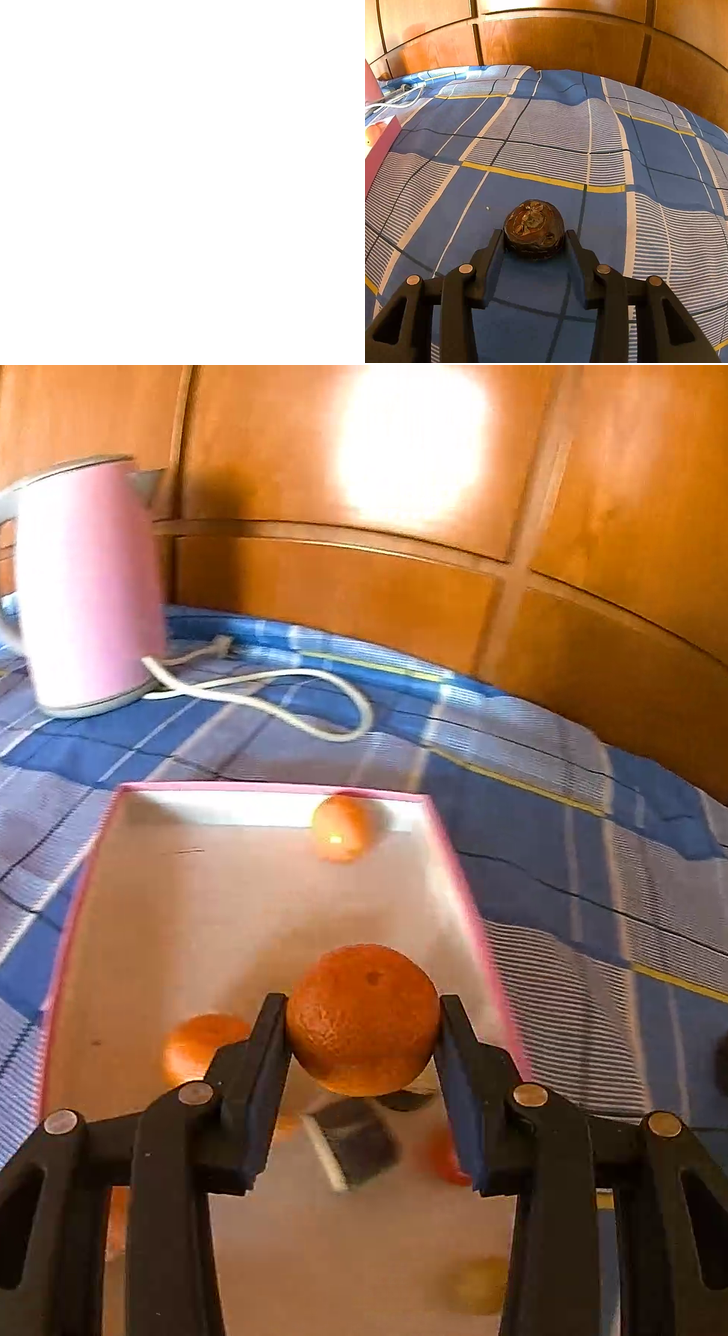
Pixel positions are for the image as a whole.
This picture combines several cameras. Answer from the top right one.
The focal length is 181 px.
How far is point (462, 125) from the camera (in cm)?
22.9
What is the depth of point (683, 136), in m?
0.21
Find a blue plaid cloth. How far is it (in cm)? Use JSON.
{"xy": [567, 145], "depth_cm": 19.4}
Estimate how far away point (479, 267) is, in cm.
7.9
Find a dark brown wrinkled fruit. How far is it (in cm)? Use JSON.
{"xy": [533, 230], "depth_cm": 11.0}
